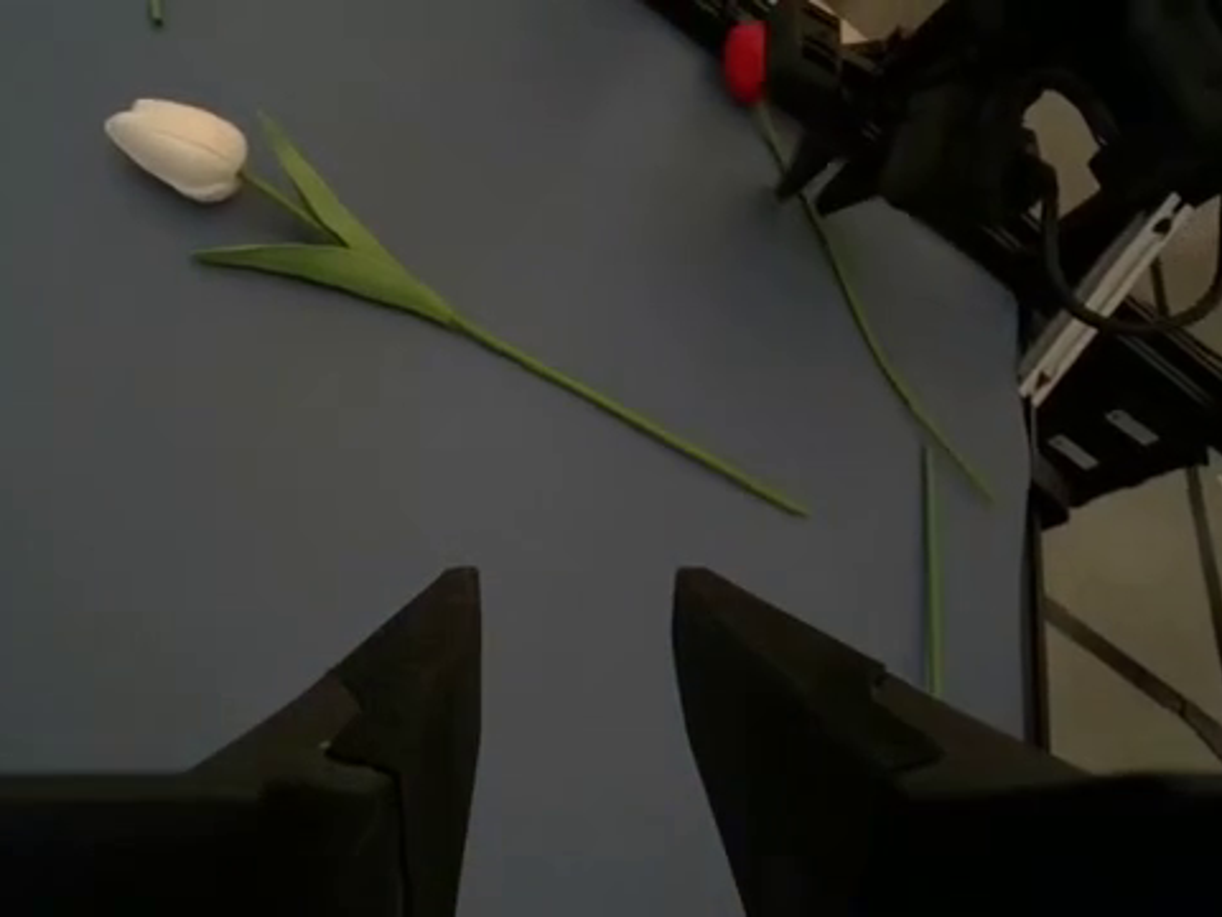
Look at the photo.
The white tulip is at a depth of 30.1 cm.
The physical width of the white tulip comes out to 2.9 cm.
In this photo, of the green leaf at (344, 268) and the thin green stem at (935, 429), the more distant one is the thin green stem.
